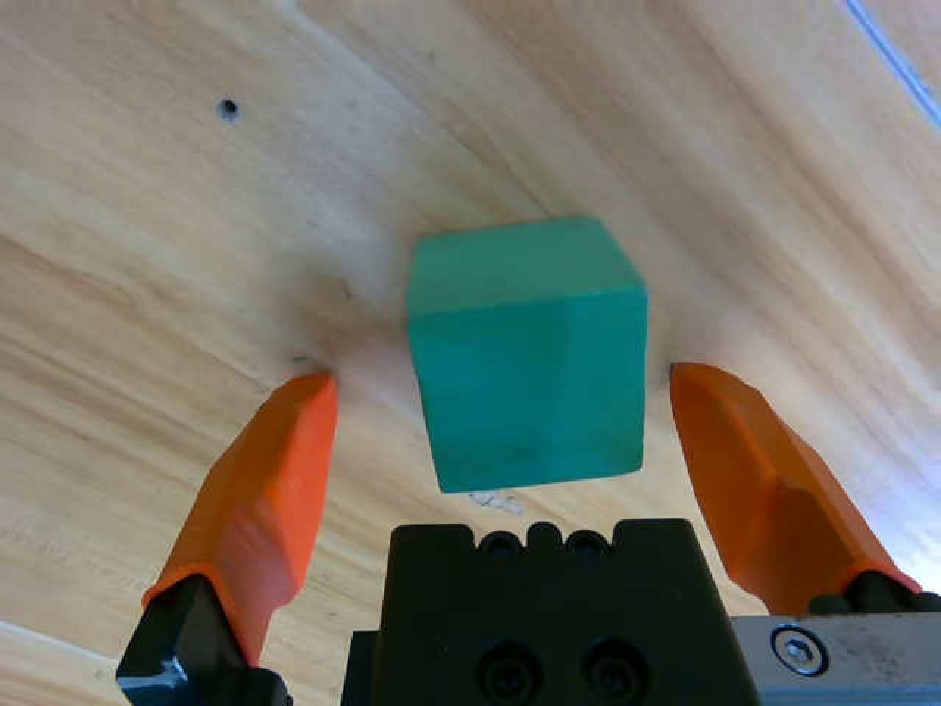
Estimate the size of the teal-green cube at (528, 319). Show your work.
Physical span ≈ 5.4 cm
Endpoints: (517, 225), (547, 481)
Apparent span = √((547 − 517)² + (481 − 225)²) = 258 px
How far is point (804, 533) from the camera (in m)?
0.090
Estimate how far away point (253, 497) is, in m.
0.096
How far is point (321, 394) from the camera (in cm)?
13.0
